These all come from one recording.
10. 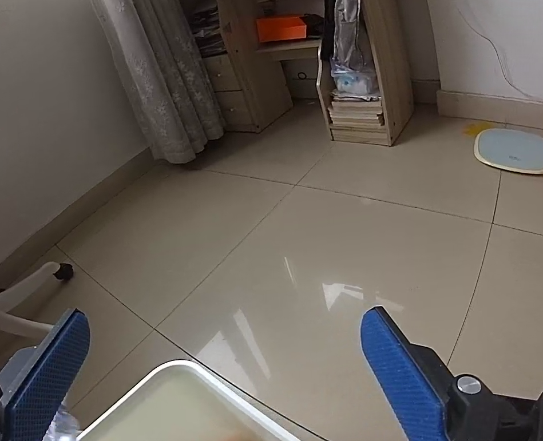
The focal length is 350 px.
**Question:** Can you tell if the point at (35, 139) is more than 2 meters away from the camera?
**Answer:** no

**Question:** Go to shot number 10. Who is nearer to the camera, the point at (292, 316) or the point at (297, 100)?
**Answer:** the point at (292, 316)

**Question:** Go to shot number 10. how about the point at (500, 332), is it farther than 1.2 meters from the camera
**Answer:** no

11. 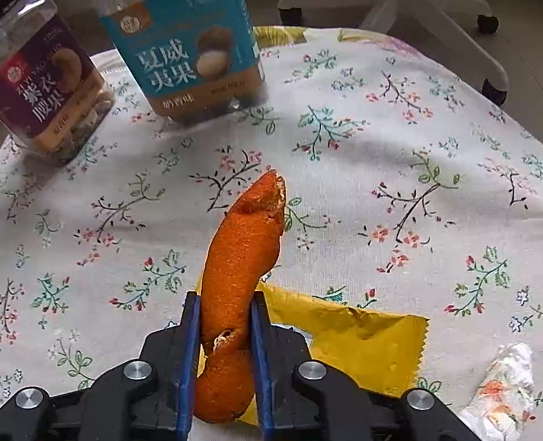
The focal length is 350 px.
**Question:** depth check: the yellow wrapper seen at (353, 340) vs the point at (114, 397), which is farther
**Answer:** the yellow wrapper seen at (353, 340)

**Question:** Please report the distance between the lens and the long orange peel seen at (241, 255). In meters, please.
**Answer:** 0.118 meters

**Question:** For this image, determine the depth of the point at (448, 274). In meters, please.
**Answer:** 0.185 meters

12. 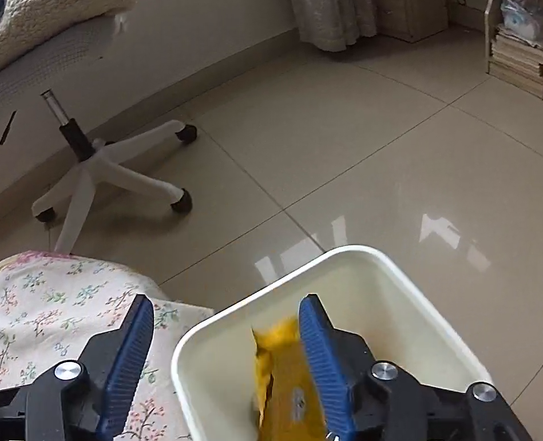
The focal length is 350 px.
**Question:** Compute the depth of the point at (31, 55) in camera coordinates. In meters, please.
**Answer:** 0.446 meters

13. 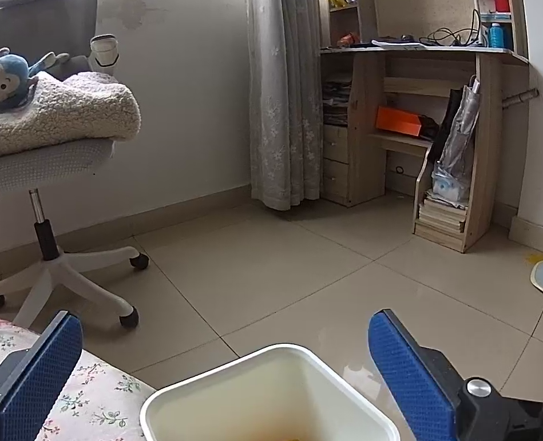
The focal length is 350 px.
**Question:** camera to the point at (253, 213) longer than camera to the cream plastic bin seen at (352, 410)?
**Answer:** yes

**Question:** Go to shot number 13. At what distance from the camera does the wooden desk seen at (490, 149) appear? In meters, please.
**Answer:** 1.081 meters

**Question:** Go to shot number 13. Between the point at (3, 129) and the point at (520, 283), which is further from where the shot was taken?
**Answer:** the point at (520, 283)

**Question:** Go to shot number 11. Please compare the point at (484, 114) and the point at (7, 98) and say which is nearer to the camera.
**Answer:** the point at (7, 98)

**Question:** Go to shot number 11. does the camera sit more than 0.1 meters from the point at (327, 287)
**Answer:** yes

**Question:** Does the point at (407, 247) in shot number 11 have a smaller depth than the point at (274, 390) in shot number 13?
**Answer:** yes

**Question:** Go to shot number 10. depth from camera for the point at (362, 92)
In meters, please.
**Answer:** 1.063 meters

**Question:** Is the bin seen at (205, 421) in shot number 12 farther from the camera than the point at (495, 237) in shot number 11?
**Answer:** yes

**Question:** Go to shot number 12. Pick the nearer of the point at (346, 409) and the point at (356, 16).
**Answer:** the point at (346, 409)

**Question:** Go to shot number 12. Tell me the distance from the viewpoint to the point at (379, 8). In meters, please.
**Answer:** 1.181 meters

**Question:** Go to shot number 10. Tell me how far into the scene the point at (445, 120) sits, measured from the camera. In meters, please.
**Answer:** 1.139 meters

